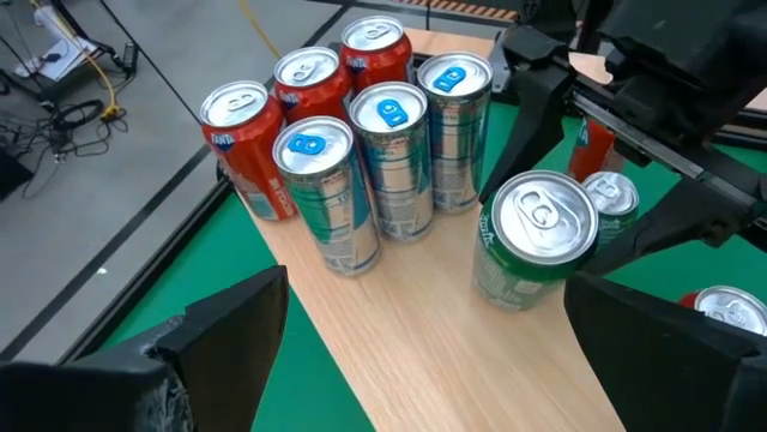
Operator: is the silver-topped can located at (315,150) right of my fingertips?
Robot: no
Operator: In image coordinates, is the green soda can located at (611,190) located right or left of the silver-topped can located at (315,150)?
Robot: right
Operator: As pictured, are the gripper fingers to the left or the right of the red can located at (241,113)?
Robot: right
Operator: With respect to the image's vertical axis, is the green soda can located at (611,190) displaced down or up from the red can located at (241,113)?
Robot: down
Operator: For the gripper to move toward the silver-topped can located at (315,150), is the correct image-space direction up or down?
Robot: up
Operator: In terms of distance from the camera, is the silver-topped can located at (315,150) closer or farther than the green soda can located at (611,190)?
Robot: closer
